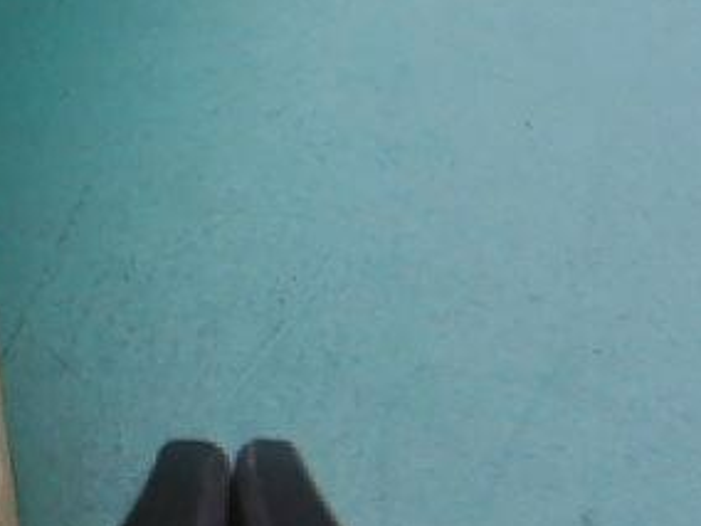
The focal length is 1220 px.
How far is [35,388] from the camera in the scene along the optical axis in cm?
39.2

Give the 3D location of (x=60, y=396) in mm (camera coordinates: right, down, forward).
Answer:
(-94, 44, 392)

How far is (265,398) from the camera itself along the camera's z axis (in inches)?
15.82

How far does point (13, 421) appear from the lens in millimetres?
387

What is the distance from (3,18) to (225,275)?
0.447 ft

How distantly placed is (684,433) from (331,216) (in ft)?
0.446

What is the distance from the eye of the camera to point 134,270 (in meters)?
0.415

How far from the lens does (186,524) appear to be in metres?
0.099

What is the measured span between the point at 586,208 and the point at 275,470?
1.160 ft

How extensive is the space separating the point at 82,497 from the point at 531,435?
146 mm

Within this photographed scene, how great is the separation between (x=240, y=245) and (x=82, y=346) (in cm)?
6.6

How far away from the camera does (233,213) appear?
42.9cm

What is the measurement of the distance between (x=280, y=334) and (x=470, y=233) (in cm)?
7.9

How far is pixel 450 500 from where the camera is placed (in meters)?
0.397

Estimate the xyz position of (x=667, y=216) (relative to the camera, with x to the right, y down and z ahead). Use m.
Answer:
(0.112, -0.017, 0.453)

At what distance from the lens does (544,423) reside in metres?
0.412

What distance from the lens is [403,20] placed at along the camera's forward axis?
47.6cm

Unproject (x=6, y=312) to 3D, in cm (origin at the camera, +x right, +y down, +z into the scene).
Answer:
(-11.6, 1.7, 40.2)
